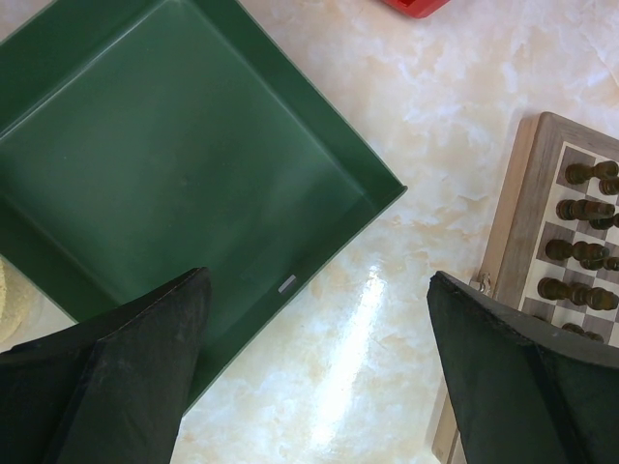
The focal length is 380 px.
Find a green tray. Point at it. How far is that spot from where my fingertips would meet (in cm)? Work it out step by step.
Where the fingertips would meet: pixel (316, 281), depth ≈ 14.9 cm
Green tray: pixel (174, 174), depth ≈ 25.6 cm
Ahead = object depth - fingertip depth = 25.6 - 14.9 = 10.7 cm
Right of the fingertips ≈ -9.6 cm
Down from the fingertips ≈ -5.9 cm
Straight-line distance = sqrt(ahead^2 + right^2 + down^2) = sqrt(10.7^2 + (-9.6)^2 + (-5.9)^2) = 15.5 cm
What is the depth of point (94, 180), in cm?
24.6
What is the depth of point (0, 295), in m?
0.204
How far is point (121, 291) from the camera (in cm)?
25.1
